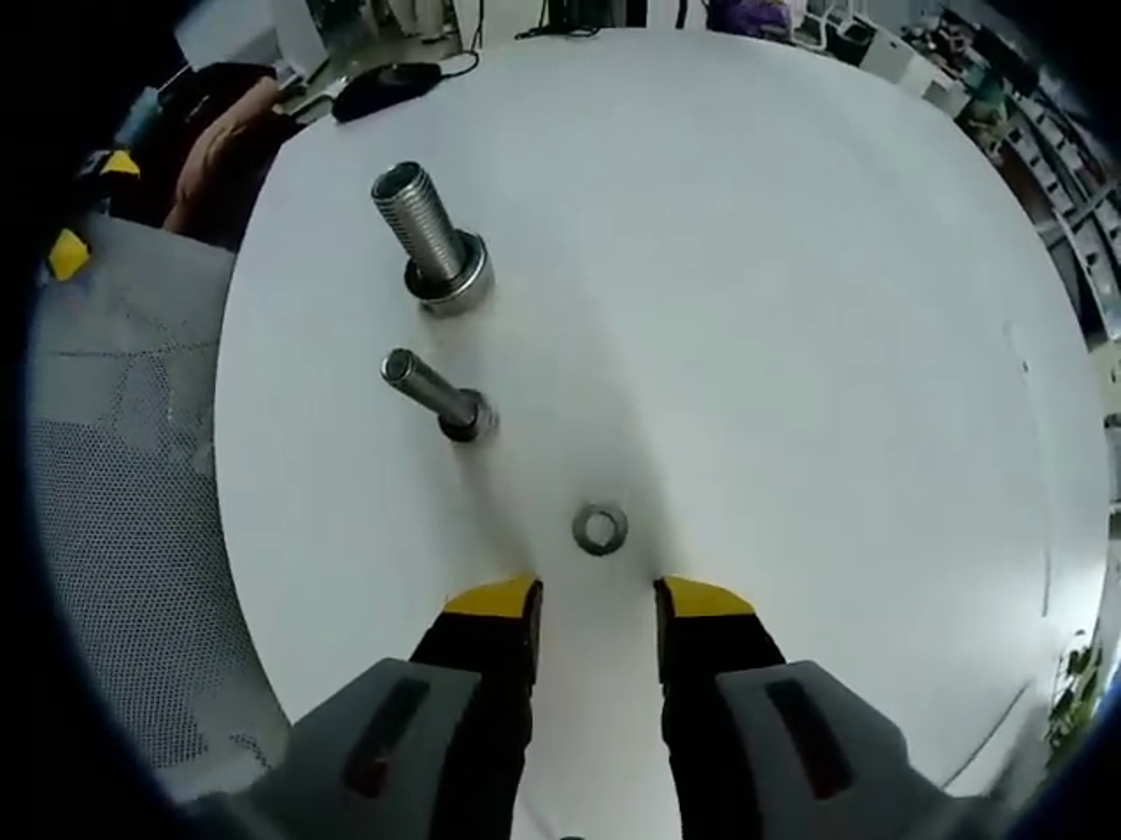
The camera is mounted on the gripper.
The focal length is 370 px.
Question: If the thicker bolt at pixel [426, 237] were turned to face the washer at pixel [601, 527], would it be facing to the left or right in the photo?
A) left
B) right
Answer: B) right

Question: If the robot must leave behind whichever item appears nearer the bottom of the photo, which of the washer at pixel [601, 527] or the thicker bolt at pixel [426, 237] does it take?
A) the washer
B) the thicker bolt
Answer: B) the thicker bolt

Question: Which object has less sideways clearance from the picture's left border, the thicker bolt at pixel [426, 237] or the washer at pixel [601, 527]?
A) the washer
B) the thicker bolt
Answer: B) the thicker bolt

